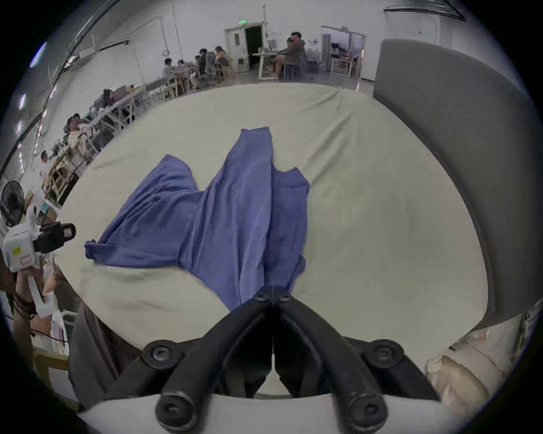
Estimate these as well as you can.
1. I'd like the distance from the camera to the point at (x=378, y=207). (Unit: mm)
279
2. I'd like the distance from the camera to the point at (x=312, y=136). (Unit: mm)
425
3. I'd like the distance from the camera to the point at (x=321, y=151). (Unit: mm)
379
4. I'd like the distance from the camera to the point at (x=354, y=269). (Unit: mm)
221
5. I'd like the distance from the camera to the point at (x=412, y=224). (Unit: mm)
253
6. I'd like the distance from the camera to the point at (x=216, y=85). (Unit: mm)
3260
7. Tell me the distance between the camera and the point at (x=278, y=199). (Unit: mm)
282
